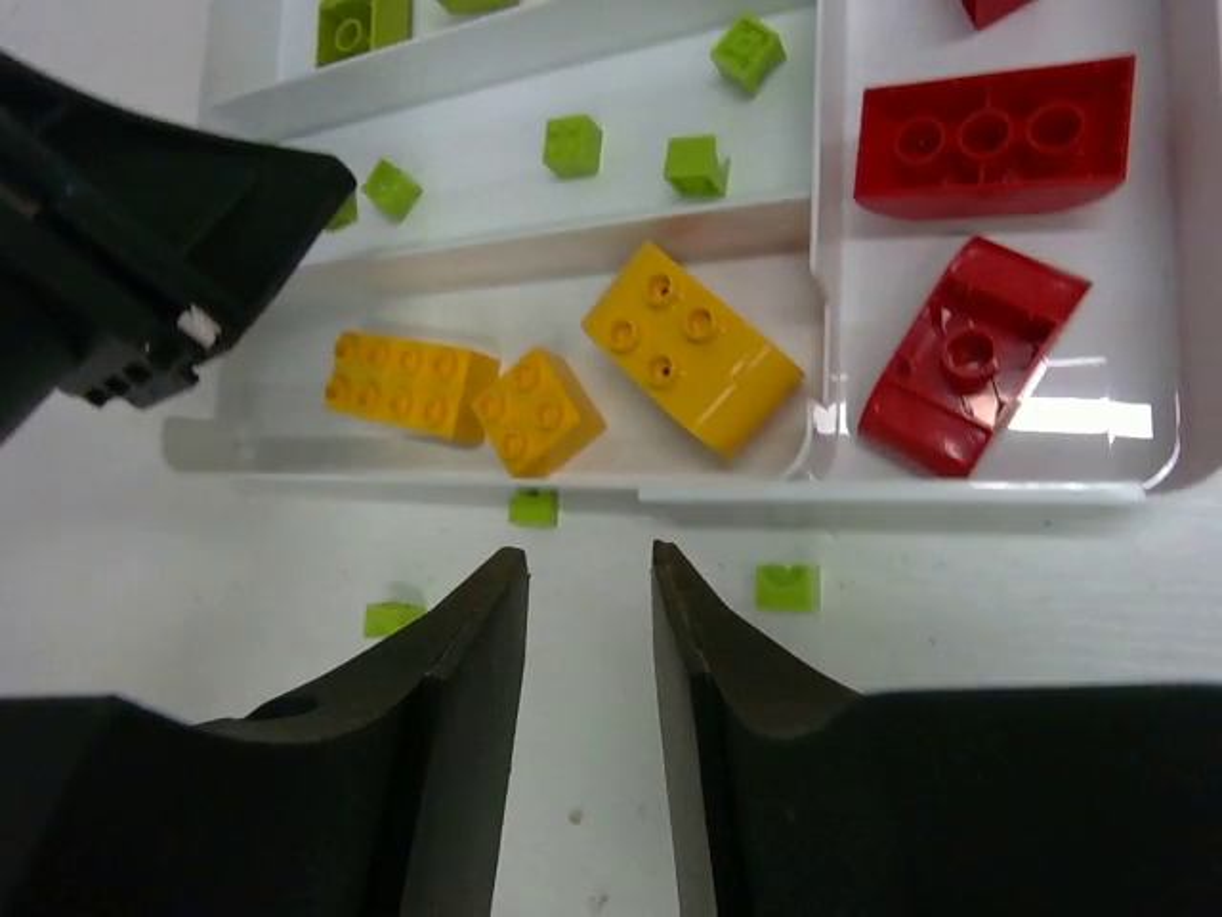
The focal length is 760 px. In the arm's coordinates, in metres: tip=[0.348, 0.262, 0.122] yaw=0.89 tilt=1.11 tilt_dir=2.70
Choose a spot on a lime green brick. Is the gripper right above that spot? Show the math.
Lime green brick: at (749, 52)
Where the gripper would land: (734, 575)
Error right in the image ~ 0.019 m
Error up in the image ~ 0.159 m
Image right, in the arm's axes = (cos(yaw), sin(yaw)) = (cos(0.89), sin(0.89)) = (0.629, 0.777)
Image up, in the arm's axes = (-sin(yaw), cos(yaw)) = (-0.777, 0.629)
Move = error right * image right + error up * image up = 0.019 * (0.629, 0.777) + 0.159 * (-0.777, 0.629) = (-0.112, 0.115) m
Goal = tip + move = (0.348, 0.262) + (-0.112, 0.115) = (0.236, 0.377) m
Distance to move = sqrt((-0.112)**2 + 0.115**2) = 0.161 m
Lined up (within 0.02 m)? 0.161 >= 0.02, so no
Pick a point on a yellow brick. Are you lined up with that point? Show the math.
Yellow brick: at (715, 373)
Where the gripper would land: (734, 575)
Error right in the image ~ 0.011 m, after correcting for the viewing angle (in raw pixels, the point is left of the landing spot)
Error up in the image ~ 0.051 m
Image right, in the arm's axes = (cos(yaw), sin(yaw)) = (cos(0.89), sin(0.89)) = (0.629, 0.777)
Image up, in the arm's axes = (-sin(yaw), cos(yaw)) = (-0.777, 0.629)
Move = error right * image right + error up * image up = 0.011 * (0.629, 0.777) + 0.051 * (-0.777, 0.629) = (-0.033, 0.041) m
Goal = tip + move = (0.348, 0.262) + (-0.033, 0.041) = (0.315, 0.303) m
Distance to move = sqrt((-0.033)**2 + 0.041**2) = 0.053 m
Lined up (within 0.02 m)? 0.053 >= 0.02, so no
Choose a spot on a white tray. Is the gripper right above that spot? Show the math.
White tray: at (506, 253)
Where the gripper would land: (734, 575)
Error right in the image ~ -0.064 m
Error up in the image ~ 0.108 m
Image right, in the arm's axes = (cos(yaw), sin(yaw)) = (cos(0.89), sin(0.89)) = (0.629, 0.777)
Image up, in the arm's axes = (-sin(yaw), cos(yaw)) = (-0.777, 0.629)
Move = error right * image right + error up * image up = -0.064 * (0.629, 0.777) + 0.108 * (-0.777, 0.629) = (-0.124, 0.018) m
Goal = tip + move = (0.348, 0.262) + (-0.124, 0.018) = (0.224, 0.280) m
Distance to move = sqrt((-0.124)**2 + 0.018**2) = 0.125 m
Lined up (within 0.02 m)? 0.125 >= 0.02, so no
